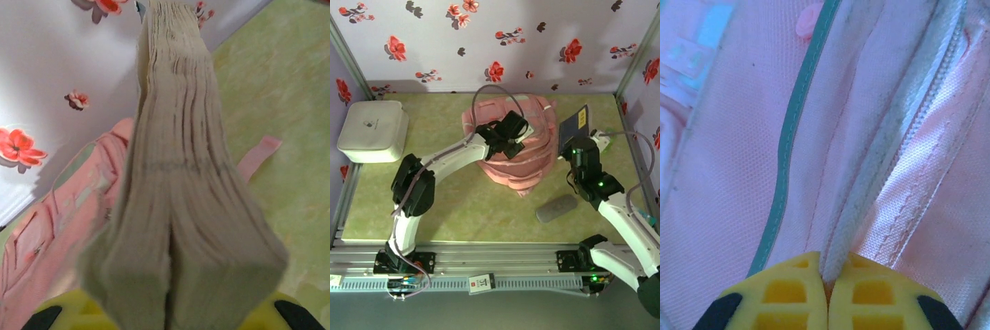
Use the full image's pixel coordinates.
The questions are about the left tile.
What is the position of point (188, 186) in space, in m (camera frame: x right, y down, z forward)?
(0.005, 0.005, 0.058)

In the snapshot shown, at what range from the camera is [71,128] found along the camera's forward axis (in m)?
0.55

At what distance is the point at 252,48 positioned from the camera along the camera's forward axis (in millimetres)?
471

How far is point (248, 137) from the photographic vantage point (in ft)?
1.27

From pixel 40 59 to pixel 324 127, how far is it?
438mm

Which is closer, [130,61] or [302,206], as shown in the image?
[302,206]

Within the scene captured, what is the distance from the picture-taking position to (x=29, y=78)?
0.47 metres

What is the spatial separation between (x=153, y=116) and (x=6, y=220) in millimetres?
689

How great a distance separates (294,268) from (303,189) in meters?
0.09

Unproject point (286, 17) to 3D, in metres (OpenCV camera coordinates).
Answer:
(0.203, -0.246, 0.462)

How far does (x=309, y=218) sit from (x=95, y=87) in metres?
0.41

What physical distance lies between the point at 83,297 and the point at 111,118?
527 millimetres

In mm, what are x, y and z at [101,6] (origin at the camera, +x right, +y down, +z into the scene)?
(-102, -255, 442)

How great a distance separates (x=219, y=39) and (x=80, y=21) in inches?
10.45

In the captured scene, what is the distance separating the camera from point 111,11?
45.1 cm

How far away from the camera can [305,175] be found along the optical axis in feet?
1.04

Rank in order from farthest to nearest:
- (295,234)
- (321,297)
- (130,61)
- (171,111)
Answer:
1. (130,61)
2. (295,234)
3. (321,297)
4. (171,111)

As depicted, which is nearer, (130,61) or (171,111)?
(171,111)

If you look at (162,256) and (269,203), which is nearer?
(162,256)

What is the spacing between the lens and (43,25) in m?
0.43

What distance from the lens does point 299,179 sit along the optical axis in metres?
0.32

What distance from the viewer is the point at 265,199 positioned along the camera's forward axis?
32.9 cm

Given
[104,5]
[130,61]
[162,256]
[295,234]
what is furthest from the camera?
[130,61]
